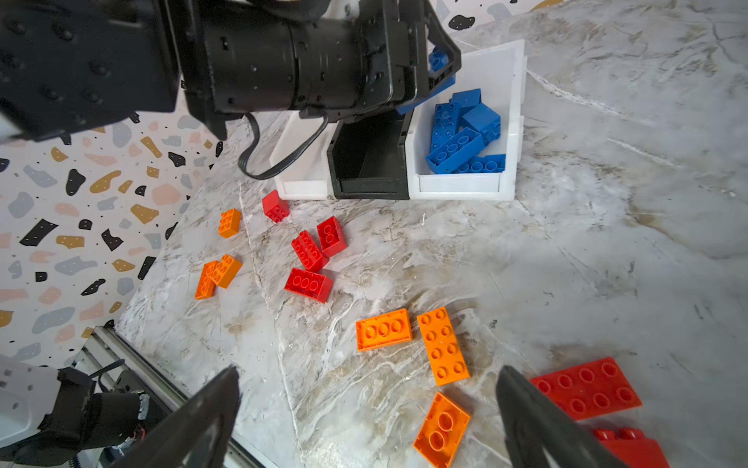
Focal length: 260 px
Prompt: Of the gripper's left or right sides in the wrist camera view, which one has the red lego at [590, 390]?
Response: right

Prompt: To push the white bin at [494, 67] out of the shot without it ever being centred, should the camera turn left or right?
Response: left

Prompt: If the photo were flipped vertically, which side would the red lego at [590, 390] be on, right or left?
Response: right

